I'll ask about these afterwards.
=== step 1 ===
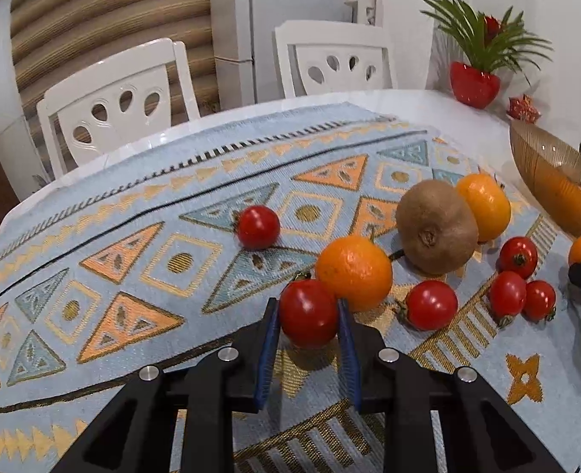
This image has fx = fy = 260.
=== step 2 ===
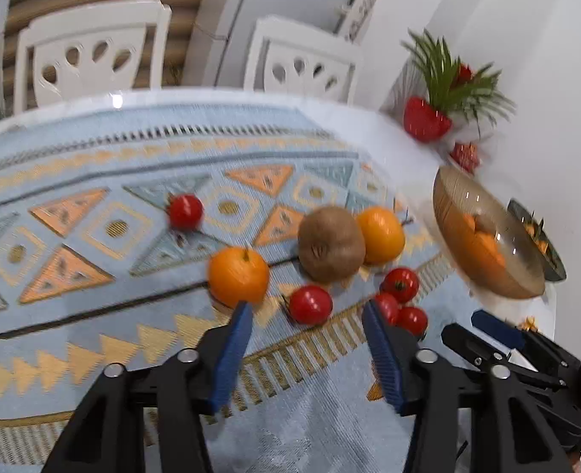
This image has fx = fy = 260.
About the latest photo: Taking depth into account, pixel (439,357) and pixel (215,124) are 35.3 centimetres apart.
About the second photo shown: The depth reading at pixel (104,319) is 13.2 centimetres.
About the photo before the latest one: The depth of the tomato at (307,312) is 10.7 centimetres.
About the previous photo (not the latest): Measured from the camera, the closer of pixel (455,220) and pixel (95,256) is pixel (455,220).
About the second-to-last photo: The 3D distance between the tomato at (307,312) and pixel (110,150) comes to 56.9 centimetres.
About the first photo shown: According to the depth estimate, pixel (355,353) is 7.9 centimetres from the camera.
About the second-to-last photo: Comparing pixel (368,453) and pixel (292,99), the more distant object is pixel (292,99).
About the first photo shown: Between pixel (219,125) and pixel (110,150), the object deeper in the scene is pixel (110,150).
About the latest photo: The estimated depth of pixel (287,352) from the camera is 16.4 centimetres.
